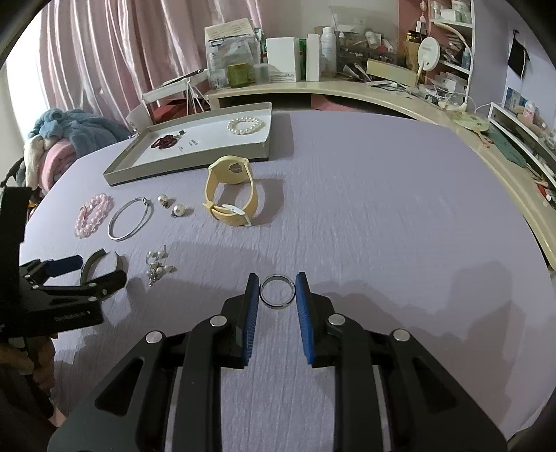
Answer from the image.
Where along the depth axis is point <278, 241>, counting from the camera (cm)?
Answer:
18.8
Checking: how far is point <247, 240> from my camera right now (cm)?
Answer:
19.2
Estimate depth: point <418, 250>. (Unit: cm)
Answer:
16.6
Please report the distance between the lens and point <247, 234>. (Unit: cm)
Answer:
19.6
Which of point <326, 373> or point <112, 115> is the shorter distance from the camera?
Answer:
point <326, 373>
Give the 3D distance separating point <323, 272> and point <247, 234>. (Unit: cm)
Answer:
7.7
